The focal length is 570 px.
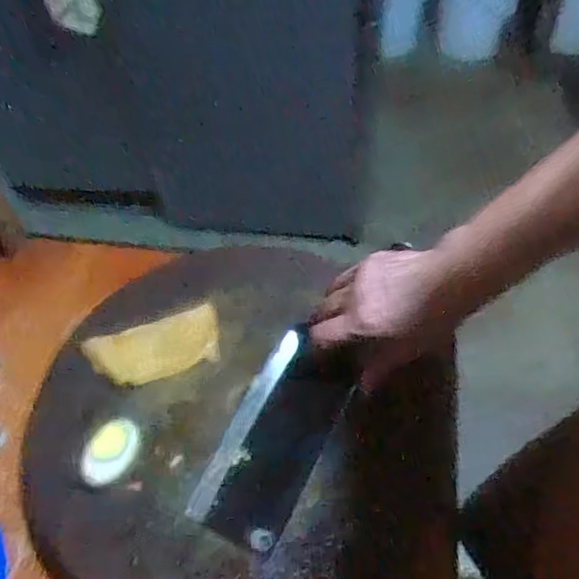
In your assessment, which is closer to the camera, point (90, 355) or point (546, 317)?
point (546, 317)

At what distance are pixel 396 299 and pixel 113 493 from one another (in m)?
0.280

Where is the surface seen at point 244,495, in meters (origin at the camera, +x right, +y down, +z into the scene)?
(-0.036, 0.166, 0.458)

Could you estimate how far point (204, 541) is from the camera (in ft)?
1.454

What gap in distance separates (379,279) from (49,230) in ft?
1.347

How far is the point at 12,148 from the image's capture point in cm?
54.9

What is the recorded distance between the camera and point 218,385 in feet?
1.700

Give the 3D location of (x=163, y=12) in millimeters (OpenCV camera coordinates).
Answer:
(-75, -164, 337)

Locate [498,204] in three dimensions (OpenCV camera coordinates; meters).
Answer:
(0.157, -0.063, 0.426)

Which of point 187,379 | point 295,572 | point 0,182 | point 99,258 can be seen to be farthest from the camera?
point 99,258

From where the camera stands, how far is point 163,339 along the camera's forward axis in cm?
54.6

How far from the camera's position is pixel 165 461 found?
479 mm

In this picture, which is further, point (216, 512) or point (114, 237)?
point (114, 237)

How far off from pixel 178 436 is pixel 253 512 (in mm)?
92

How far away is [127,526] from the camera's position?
456mm

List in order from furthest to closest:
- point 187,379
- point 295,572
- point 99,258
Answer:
point 99,258
point 187,379
point 295,572

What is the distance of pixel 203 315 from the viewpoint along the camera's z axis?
1.788 feet

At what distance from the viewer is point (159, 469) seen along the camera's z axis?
1.556ft

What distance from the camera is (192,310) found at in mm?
552

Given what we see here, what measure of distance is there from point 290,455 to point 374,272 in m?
0.165

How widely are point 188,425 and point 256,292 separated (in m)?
0.145

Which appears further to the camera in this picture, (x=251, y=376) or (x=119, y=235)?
(x=119, y=235)

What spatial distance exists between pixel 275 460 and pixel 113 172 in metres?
0.317
